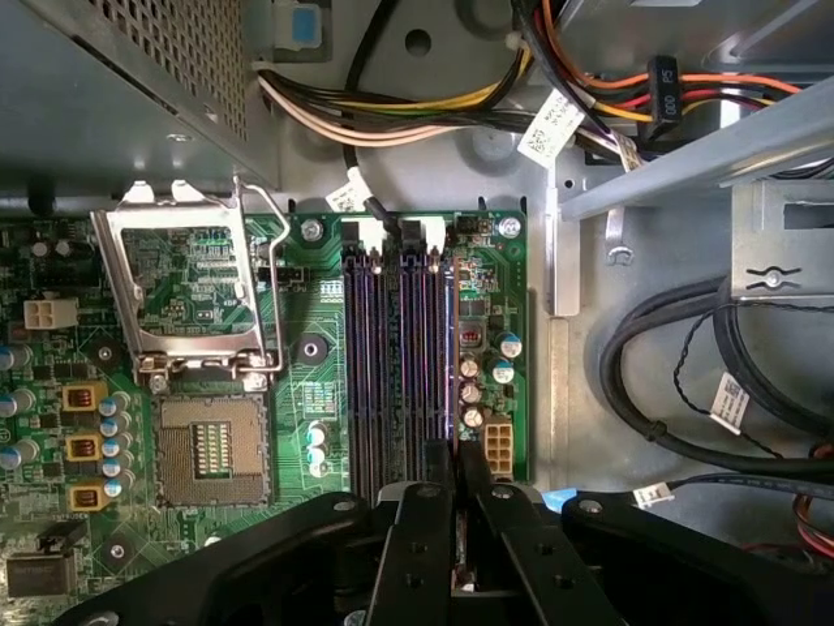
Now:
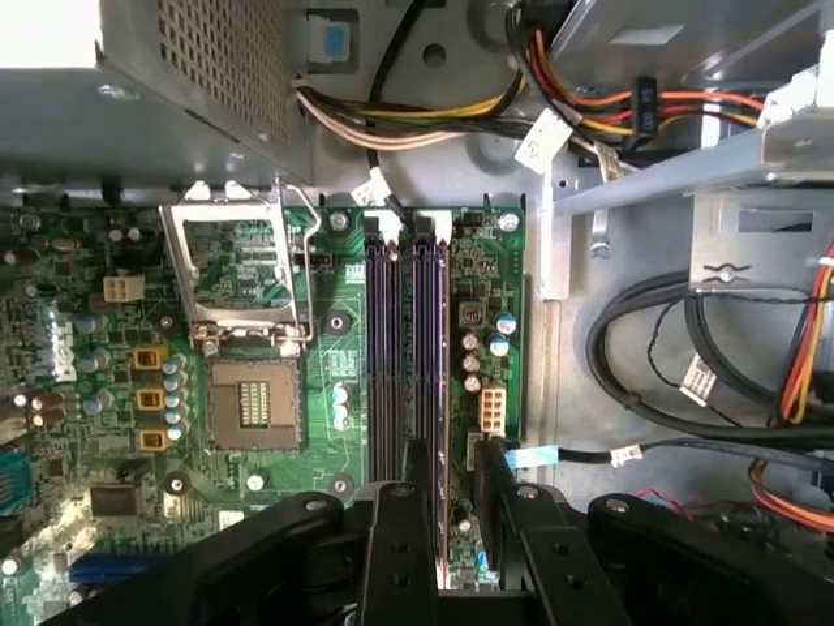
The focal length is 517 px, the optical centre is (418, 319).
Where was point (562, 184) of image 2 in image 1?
[568, 184]
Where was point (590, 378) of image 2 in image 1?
[606, 407]
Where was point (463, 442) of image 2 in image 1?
hidden
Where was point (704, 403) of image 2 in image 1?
[738, 431]
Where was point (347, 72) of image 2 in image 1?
[319, 61]
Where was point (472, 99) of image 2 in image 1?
[463, 90]
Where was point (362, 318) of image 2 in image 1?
[341, 343]
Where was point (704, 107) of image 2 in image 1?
[731, 91]
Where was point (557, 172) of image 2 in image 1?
[561, 172]
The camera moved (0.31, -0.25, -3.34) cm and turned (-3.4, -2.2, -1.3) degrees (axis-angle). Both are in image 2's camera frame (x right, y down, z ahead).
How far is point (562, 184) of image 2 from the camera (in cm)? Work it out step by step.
In image 1: (568, 184)
Lens distortion: small
With the camera's turn undone = (568, 184) rotated by (3.4, 2.2, 1.3) degrees = (596, 153)
Disparity in x = 596 - 562 = 34 px
Pixels from centre = 596 - 418 = 178 px
Depth = (focal length * move right - pixels from centre * move ahead) / disparity = (517 * 0.31 - 178 * (-3.34)) / 34 = (160.27 - (-594.52)) / 34 = 754.79 / 34 = 22.2 cm
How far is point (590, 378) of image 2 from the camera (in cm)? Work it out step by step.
In image 1: (606, 407)
Lens distortion: small
With the camera's turn undone = (606, 407) rotated by (3.4, 2.2, 1.3) degrees = (625, 381)
Disparity in x = 625 - 590 = 35 px
Pixels from centre = 625 - 418 = 207 px
Depth = (focal length * move right - pixels from centre * move ahead) / disparity = (517 * 0.31 - 207 * (-3.34)) / 35 = (160.27 - (-691.38)) / 35 = 851.65 / 35 = 24.3 cm
